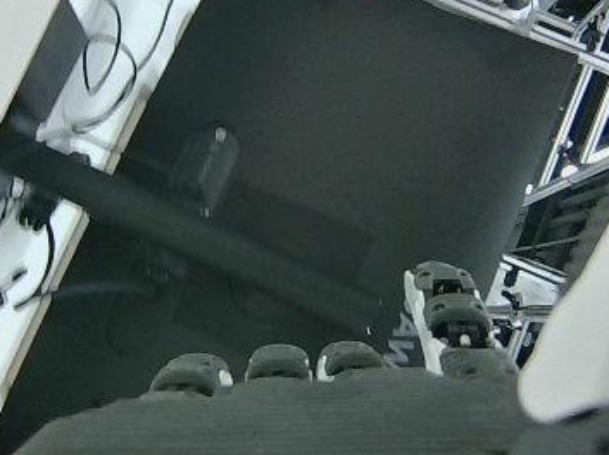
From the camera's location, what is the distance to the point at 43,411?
630 mm

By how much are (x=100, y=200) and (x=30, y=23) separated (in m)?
0.136

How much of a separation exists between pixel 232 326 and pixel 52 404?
6.05 inches

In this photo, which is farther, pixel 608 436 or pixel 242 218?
pixel 242 218

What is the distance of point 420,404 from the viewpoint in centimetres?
9.5

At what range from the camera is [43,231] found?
0.818m

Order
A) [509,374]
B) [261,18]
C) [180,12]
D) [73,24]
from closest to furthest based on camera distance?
[509,374] < [73,24] < [261,18] < [180,12]

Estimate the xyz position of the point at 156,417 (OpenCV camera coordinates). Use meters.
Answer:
(-0.016, 0.021, 0.089)

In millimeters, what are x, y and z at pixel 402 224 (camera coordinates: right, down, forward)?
(76, -2, 618)

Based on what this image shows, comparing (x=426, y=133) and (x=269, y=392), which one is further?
(x=426, y=133)

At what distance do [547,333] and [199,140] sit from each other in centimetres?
57.9

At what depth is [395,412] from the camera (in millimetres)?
92

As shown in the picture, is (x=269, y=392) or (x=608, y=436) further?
(x=269, y=392)

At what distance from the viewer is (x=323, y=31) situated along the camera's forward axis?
2.185ft

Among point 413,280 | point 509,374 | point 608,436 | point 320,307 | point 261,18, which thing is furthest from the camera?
point 261,18

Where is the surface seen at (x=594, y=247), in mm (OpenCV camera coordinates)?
(30, 2, 84)

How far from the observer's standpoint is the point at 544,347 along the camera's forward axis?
0.084m

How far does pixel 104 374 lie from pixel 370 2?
1.223 ft

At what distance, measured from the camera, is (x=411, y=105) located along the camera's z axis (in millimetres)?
641

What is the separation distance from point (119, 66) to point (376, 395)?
799 millimetres

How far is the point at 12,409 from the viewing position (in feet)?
2.077

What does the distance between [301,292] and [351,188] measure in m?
0.119

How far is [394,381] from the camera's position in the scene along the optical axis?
103mm
